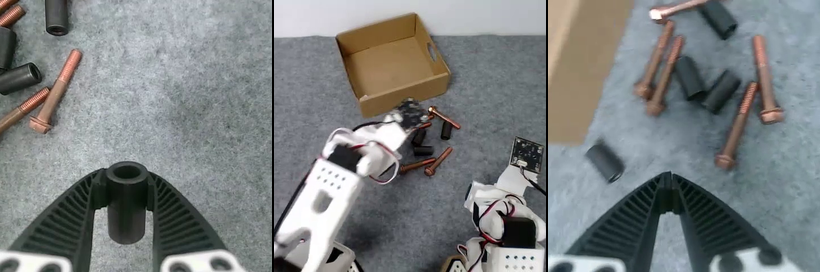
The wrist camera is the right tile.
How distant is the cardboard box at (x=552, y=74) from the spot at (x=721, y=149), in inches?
5.4 in
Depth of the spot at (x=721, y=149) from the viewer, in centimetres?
20.8 cm
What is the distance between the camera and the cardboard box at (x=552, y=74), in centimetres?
18.5 cm
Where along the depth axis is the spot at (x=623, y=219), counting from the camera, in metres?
0.096 m
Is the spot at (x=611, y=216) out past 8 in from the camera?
no
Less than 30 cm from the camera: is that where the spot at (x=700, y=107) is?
yes
